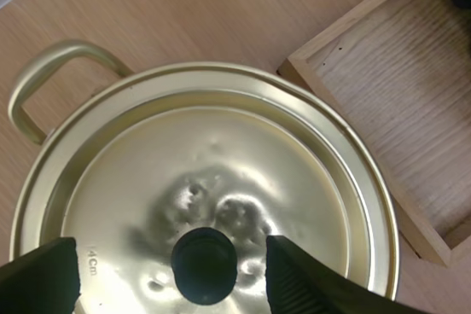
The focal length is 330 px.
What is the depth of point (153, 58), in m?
0.224
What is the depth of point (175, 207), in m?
0.147
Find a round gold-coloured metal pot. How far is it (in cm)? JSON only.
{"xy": [184, 148], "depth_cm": 15.2}
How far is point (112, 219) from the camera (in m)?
0.149
